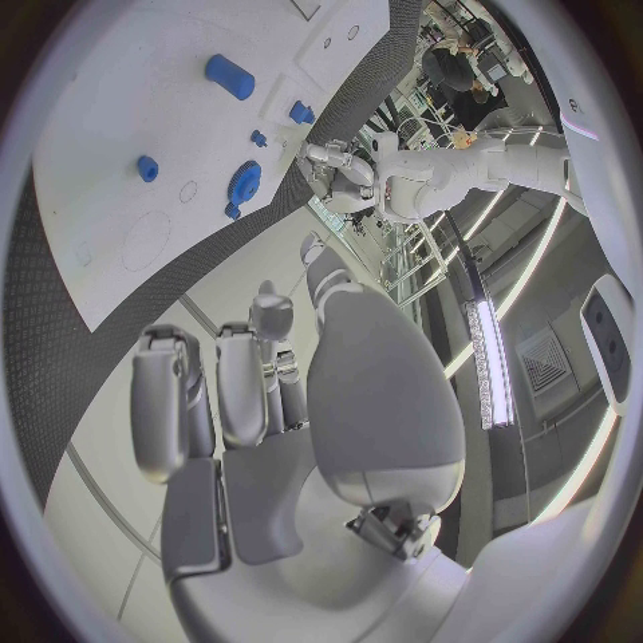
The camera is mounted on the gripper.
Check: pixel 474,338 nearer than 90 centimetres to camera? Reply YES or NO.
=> YES
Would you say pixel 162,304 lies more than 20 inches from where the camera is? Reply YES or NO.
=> NO
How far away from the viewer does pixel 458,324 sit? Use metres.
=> The depth is 2.085 metres.
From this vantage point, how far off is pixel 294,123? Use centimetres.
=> Approximately 21.7 centimetres.
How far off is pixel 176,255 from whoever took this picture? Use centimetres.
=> 21.0 centimetres or so.
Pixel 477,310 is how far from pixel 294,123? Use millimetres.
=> I'd say 728 millimetres.
